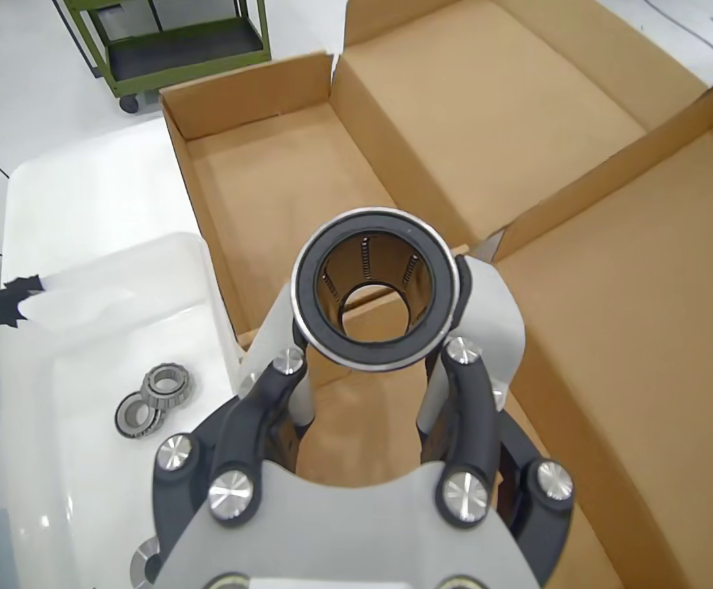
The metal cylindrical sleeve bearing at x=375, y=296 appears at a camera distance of 0.242 meters.
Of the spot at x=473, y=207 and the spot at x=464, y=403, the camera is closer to the spot at x=464, y=403.
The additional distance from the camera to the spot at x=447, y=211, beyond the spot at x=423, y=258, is 0.189 meters.
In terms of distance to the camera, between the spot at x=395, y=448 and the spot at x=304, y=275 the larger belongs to the spot at x=395, y=448.
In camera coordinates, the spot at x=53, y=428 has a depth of 0.261 meters.
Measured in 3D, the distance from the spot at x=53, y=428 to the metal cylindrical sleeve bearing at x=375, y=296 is 0.299 meters.
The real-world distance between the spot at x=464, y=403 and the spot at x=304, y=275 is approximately 0.055 meters.
